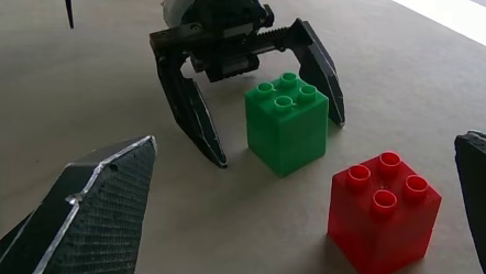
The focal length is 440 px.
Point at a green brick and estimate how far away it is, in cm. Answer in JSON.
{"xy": [287, 110], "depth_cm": 20.8}
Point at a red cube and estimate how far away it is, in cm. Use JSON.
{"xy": [384, 207], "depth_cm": 15.7}
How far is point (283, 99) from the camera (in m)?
0.21
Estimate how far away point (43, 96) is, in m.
0.29
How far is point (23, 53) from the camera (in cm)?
33.5
